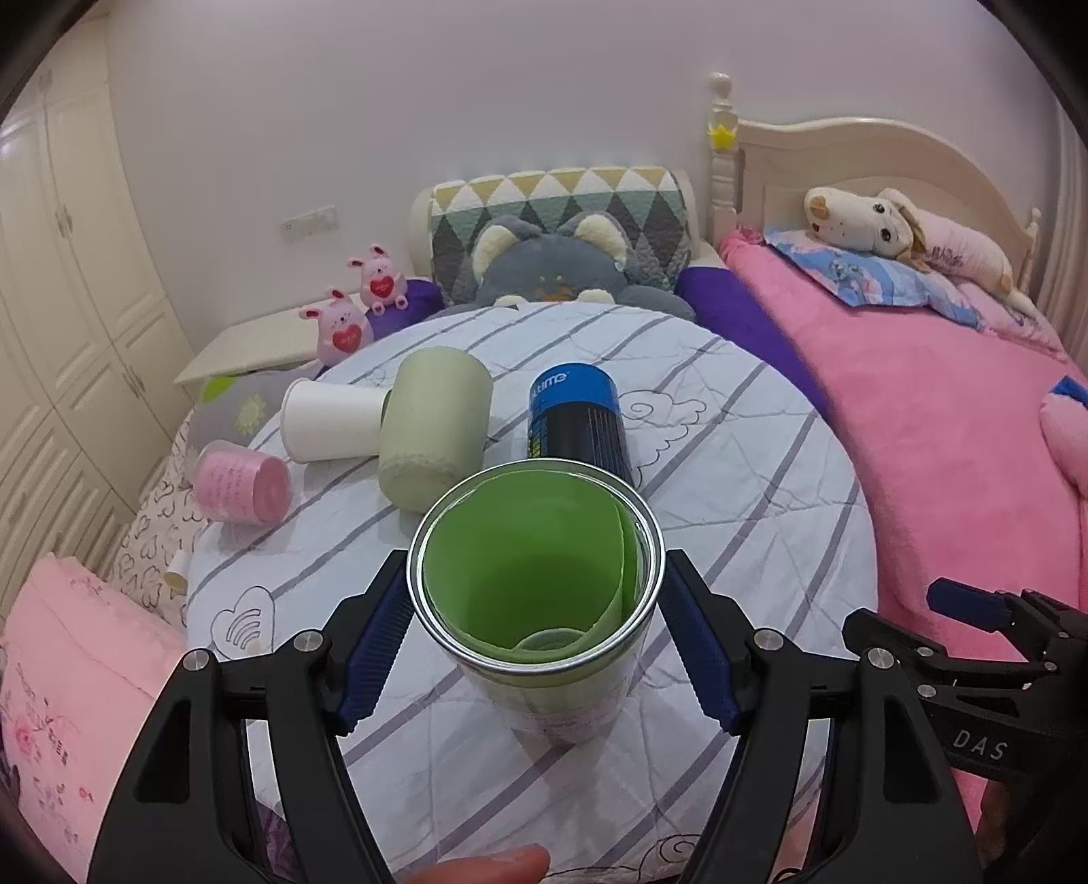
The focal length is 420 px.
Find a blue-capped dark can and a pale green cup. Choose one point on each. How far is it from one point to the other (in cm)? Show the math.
Blue-capped dark can: at (577, 421), depth ≈ 24.2 cm
Pale green cup: at (435, 428), depth ≈ 25.6 cm
Difference across the image ≈ 8.6 cm
Depth difference = 25.6 − 24.2 = 1.4 cm
Straight-line distance = √(difference across the image² + depth difference²) = √(8.6² + 1.4²) = 8.7 cm
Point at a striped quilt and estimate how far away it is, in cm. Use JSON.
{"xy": [715, 477], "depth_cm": 26.8}
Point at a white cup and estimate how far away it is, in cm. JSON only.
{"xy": [333, 421], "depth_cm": 29.2}
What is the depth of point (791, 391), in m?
0.327
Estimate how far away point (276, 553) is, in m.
0.263
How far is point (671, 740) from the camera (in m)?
0.156
